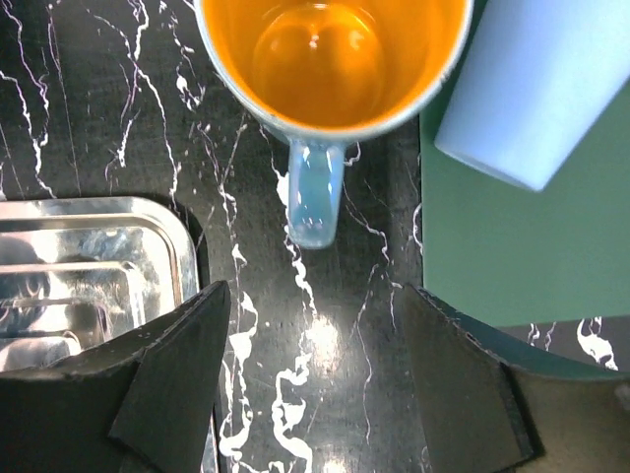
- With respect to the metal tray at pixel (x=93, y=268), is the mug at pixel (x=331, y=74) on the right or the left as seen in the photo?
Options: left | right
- right
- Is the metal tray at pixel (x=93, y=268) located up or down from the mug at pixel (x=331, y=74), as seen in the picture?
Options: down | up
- down
